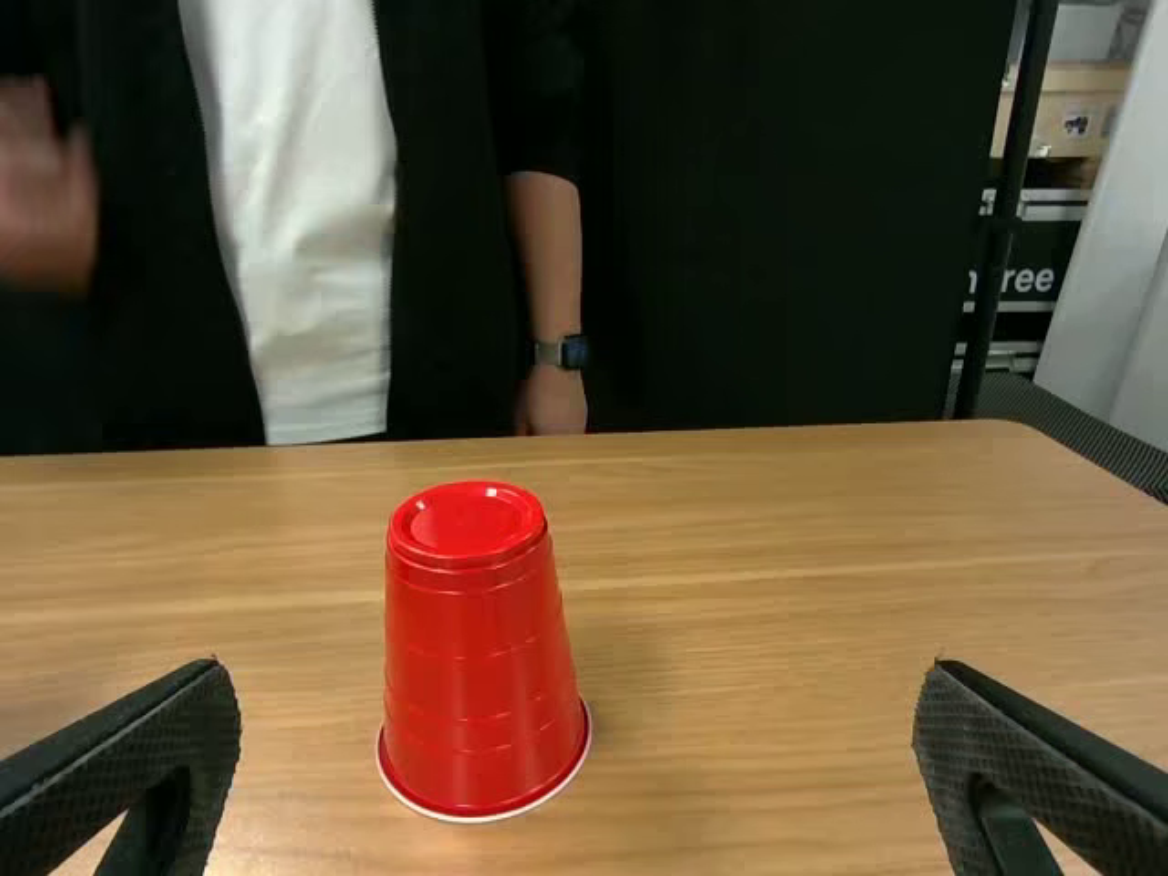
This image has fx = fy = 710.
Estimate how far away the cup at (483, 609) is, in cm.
28.1
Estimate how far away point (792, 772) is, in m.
0.300
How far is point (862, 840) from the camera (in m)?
0.270
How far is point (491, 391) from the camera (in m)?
0.687
